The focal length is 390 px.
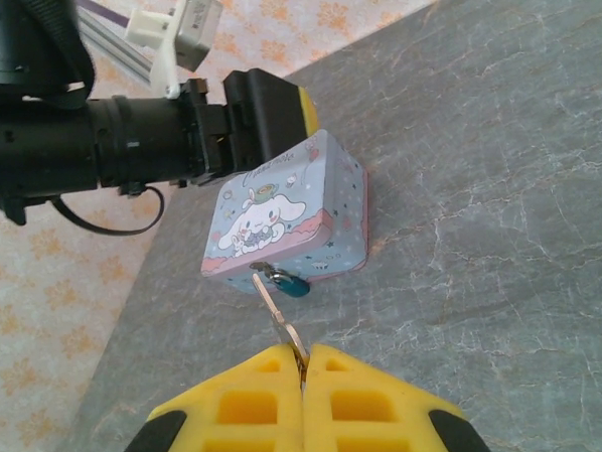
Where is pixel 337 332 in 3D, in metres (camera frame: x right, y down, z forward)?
(0.034, 0.099, 0.367)

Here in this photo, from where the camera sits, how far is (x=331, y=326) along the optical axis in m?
0.375

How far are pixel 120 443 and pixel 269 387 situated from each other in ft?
1.922

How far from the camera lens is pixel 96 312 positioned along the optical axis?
2.442ft

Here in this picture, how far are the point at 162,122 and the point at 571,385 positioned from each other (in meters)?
0.294

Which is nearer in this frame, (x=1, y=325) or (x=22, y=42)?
(x=22, y=42)

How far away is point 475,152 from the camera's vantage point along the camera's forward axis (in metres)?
0.350

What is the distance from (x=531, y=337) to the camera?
256 mm

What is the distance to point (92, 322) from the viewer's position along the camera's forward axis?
29.08 inches

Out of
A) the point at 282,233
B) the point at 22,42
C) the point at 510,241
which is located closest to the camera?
the point at 22,42

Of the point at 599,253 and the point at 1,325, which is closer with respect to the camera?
the point at 599,253

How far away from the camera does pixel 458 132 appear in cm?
37.3

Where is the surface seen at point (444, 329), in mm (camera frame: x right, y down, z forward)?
(109, 79, 298)

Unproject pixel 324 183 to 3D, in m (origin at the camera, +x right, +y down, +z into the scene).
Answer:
(0.021, -0.038, 0.356)

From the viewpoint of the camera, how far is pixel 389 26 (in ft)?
1.777

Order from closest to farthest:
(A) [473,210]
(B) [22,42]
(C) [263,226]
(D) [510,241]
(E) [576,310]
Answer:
(B) [22,42] → (E) [576,310] → (D) [510,241] → (A) [473,210] → (C) [263,226]

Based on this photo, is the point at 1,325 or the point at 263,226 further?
the point at 1,325

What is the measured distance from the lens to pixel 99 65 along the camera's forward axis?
78.1cm

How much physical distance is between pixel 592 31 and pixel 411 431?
399 millimetres

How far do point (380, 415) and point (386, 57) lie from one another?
51.6cm

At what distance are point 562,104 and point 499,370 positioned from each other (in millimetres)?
217

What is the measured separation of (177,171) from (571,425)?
0.920ft

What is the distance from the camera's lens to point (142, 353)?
0.603m
